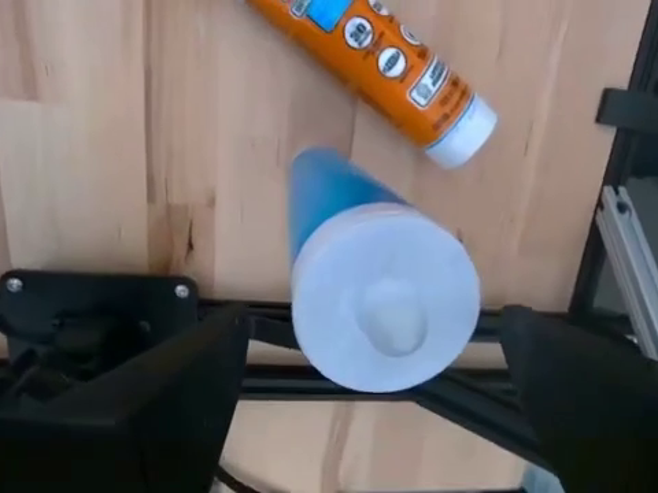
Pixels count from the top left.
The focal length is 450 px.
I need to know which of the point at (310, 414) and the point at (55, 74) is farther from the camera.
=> the point at (310, 414)
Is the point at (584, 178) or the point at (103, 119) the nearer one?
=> the point at (103, 119)
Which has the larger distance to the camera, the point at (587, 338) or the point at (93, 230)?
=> the point at (93, 230)
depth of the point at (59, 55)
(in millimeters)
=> ~276 mm
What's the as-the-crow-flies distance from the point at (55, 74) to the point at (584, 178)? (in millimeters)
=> ~378 mm
